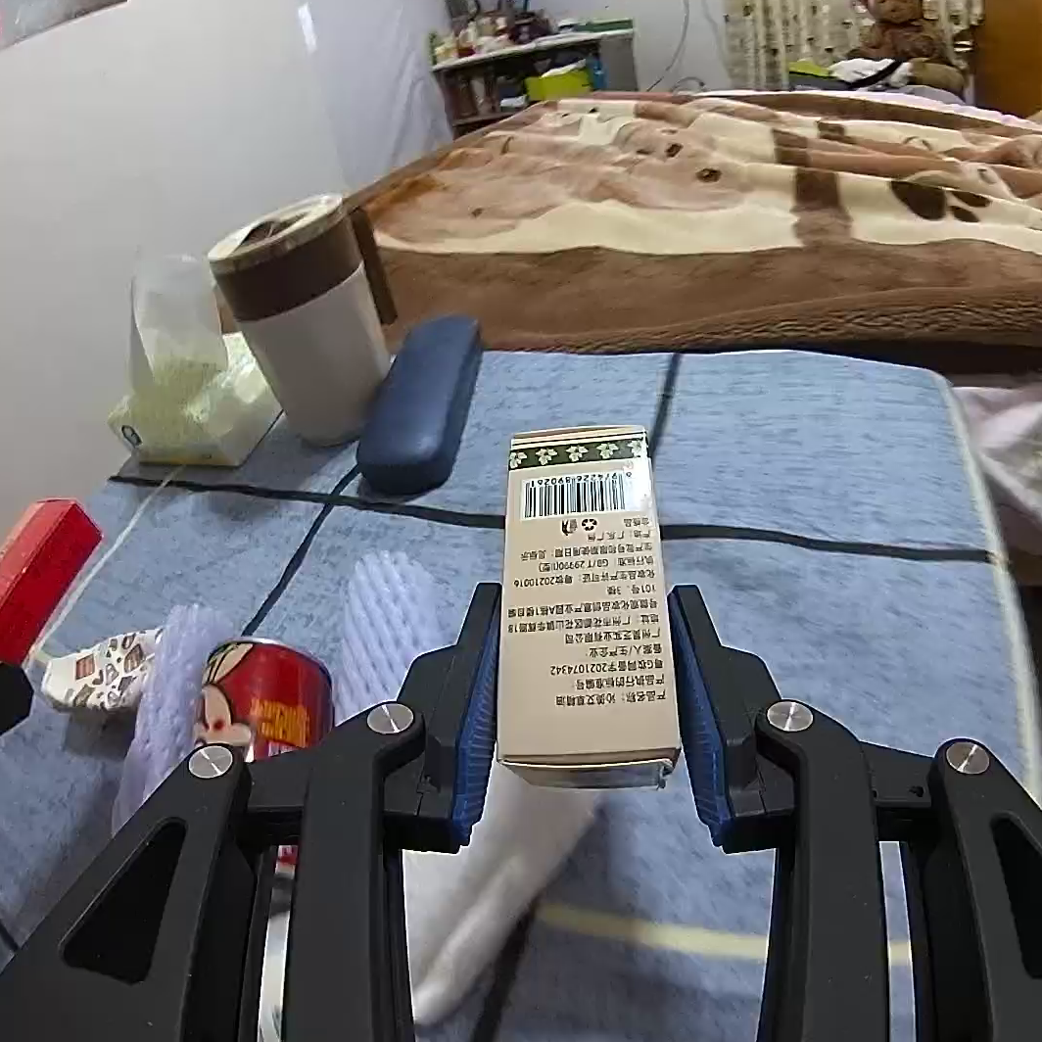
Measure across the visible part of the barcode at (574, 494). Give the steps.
True span ~ 2.2 cm
Opposite edges: (522, 498), (633, 490)
Span in pixels = sqrt((633 - 522)**2 + (498 - 490)**2) = 111 px
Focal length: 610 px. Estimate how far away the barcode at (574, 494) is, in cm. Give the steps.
Distance = focal length * true span / span in pixels = 610 * 2.2 / 111 = 12.1 cm
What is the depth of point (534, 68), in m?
2.057
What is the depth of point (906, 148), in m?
0.778
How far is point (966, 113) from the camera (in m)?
1.011
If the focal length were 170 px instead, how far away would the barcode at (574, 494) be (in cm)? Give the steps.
Distance = focal length * true span / span in pixels = 170 * 2.2 / 111 = 3.4 cm
